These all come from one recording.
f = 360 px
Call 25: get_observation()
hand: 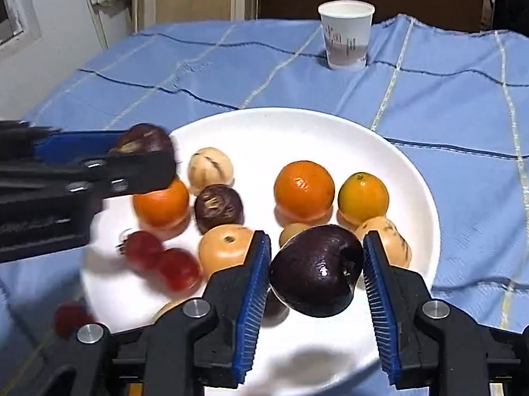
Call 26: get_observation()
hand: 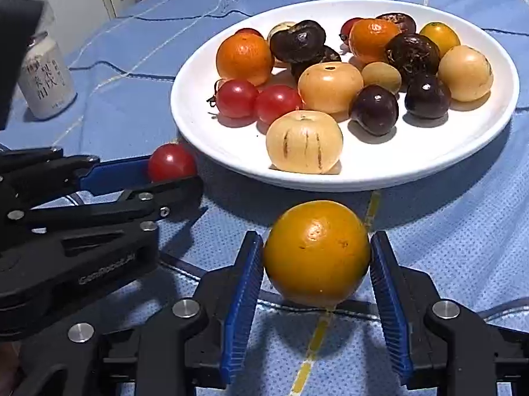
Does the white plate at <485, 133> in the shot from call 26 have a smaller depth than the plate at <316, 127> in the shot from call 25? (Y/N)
Y
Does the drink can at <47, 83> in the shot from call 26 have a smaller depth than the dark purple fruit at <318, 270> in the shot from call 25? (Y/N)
N
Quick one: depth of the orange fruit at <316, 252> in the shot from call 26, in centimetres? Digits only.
10.9
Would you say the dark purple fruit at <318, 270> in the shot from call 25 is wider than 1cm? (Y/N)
Y
